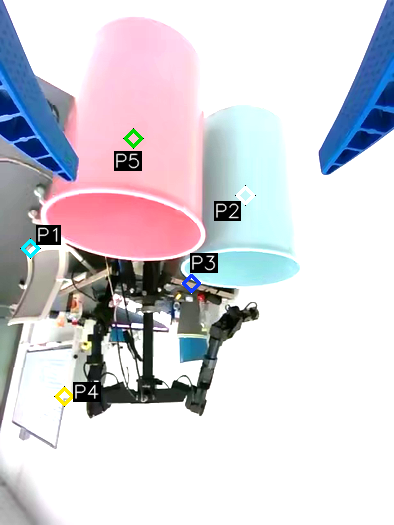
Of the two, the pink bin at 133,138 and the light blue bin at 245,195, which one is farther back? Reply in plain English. Of the pink bin at 133,138 and the light blue bin at 245,195, the more remote from the camera is the light blue bin.
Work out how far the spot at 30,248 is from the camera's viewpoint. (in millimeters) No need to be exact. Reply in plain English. The spot at 30,248 lies at roughly 2292 millimetres from the camera.
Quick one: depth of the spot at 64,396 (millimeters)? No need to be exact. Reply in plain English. The camera sees the spot at 64,396 at a depth of 2944 millimetres.
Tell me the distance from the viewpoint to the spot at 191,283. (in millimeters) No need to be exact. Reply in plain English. Measured from the camera, the spot at 191,283 is 1795 millimetres away.
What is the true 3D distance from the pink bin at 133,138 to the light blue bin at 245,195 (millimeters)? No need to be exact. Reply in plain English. The pink bin at 133,138 and the light blue bin at 245,195 are 162 millimetres apart.
